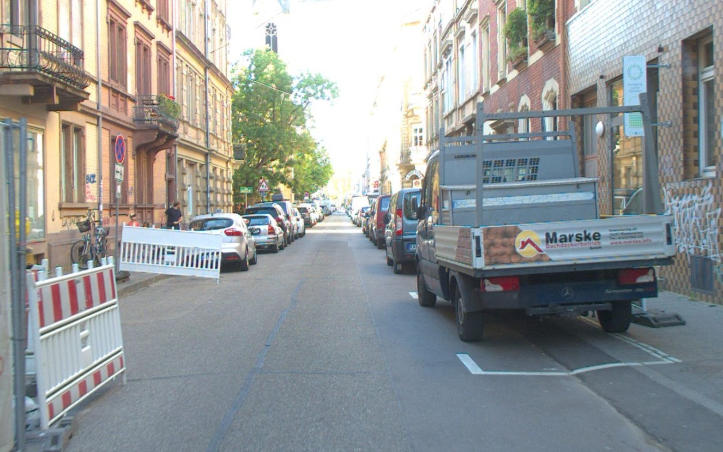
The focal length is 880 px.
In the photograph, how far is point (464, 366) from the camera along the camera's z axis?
8456 millimetres

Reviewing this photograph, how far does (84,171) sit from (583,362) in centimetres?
1749

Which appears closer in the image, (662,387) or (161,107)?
(662,387)

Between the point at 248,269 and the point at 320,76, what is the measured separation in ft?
150

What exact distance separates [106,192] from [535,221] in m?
18.5

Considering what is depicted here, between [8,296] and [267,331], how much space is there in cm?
578

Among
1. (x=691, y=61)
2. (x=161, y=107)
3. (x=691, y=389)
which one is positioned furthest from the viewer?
(x=161, y=107)

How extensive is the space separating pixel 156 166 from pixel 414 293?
1896 cm

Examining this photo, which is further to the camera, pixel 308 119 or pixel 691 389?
pixel 308 119

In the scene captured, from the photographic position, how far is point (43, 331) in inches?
229

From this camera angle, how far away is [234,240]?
2205cm

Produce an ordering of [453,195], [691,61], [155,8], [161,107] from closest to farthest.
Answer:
1. [453,195]
2. [691,61]
3. [161,107]
4. [155,8]

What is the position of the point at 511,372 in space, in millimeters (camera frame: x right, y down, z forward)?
(1372, 1276, 8138)

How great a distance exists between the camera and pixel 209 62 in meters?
43.6

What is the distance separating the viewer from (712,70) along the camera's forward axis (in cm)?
1301

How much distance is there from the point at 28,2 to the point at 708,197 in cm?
1498

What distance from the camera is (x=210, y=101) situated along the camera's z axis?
4390cm

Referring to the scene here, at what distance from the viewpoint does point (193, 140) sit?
38543mm

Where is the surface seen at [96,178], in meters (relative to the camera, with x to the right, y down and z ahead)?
(-7.33, -1.27, 24.14)

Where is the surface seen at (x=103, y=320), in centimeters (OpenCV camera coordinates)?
(-217, 75, 736)

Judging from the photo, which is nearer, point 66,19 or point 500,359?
point 500,359

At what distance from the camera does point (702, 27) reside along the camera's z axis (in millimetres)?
12666

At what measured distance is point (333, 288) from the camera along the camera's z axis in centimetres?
1617
